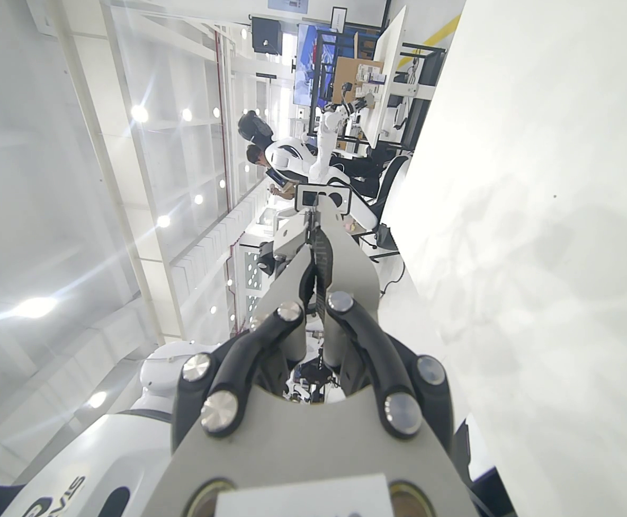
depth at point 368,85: 1.34 m
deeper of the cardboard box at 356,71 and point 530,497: the cardboard box at 356,71
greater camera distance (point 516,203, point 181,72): point 181,72
